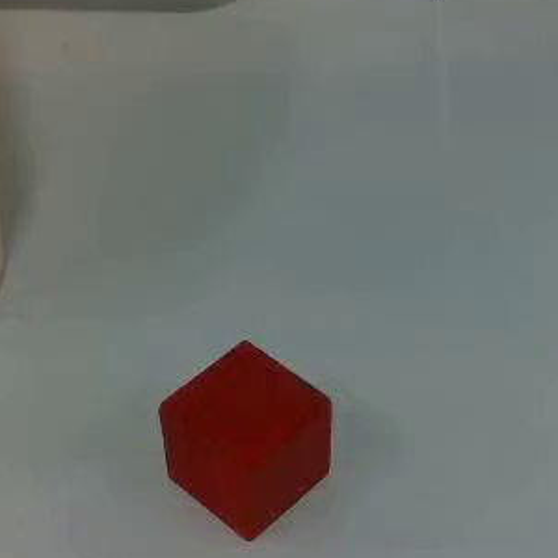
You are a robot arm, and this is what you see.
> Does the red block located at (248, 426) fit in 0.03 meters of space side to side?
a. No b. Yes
a. No
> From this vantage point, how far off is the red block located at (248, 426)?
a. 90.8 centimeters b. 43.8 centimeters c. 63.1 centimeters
b. 43.8 centimeters
